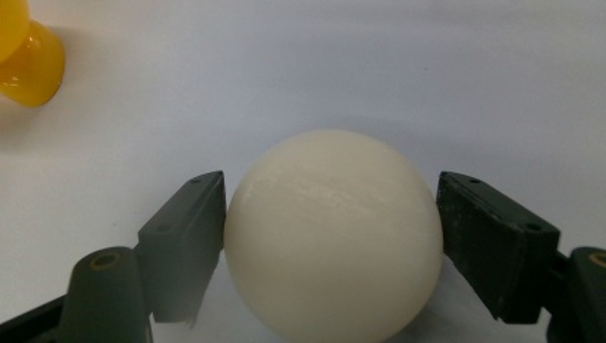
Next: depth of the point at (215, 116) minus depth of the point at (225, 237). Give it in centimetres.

5.9 cm

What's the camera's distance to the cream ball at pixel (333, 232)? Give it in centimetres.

7.8 cm

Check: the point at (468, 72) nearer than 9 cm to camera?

nope

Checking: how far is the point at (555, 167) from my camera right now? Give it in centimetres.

11.9 cm

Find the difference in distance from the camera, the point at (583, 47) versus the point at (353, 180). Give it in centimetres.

4.8 cm

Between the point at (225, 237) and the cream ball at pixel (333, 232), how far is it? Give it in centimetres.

3.2 cm

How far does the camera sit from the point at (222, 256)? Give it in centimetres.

11.1 cm

